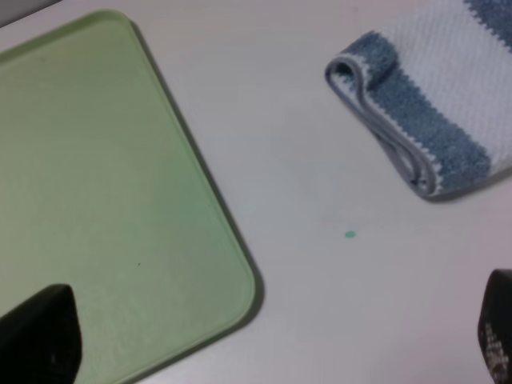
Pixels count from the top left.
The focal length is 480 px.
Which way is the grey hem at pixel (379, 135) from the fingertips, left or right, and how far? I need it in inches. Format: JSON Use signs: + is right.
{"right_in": 4.1}
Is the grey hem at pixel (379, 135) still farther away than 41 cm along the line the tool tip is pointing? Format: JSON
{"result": false}
